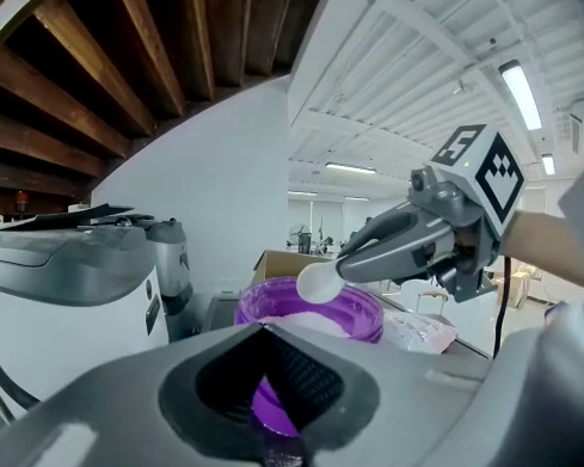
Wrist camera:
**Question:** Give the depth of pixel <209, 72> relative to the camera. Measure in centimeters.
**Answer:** 87.5

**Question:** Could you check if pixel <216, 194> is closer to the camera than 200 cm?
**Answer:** yes

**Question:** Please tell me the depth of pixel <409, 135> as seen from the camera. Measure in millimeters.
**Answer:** 2490

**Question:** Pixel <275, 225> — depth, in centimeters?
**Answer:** 150.4

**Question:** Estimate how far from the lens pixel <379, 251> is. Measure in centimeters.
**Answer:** 15.2

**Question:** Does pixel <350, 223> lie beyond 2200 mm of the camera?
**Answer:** yes

